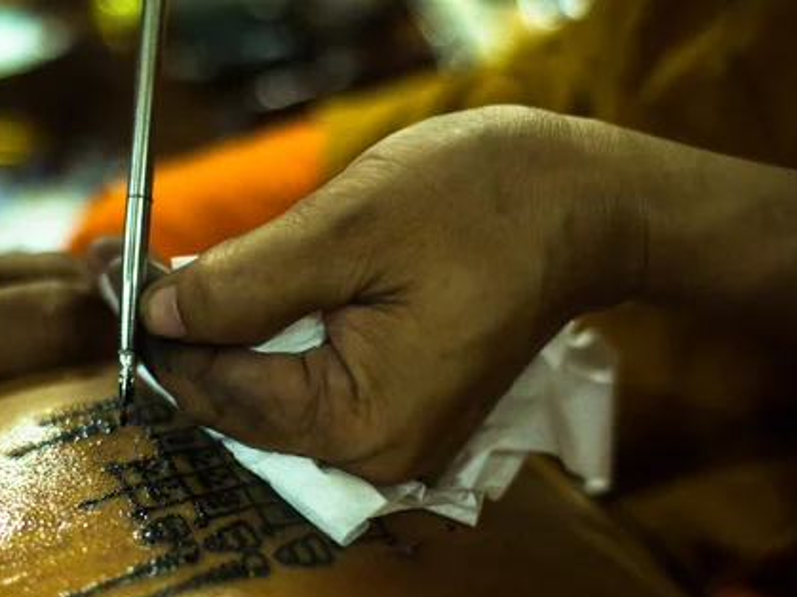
depth of the white cloth at (x=482, y=466)
[m] Roughly is fine. Number only. 0.35
